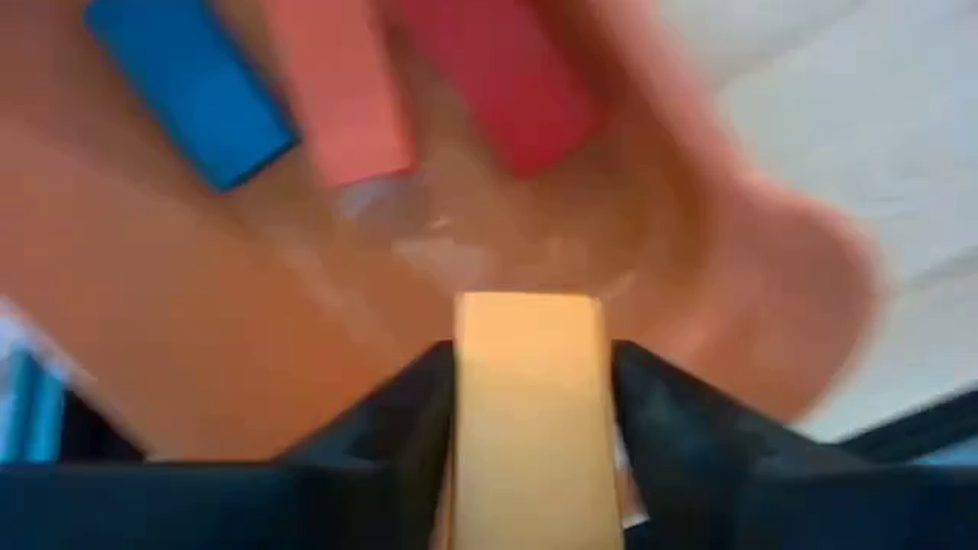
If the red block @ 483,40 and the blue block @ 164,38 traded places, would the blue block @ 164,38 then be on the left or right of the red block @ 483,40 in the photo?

right

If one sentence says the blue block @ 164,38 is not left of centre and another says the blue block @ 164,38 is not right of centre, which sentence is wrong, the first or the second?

the first

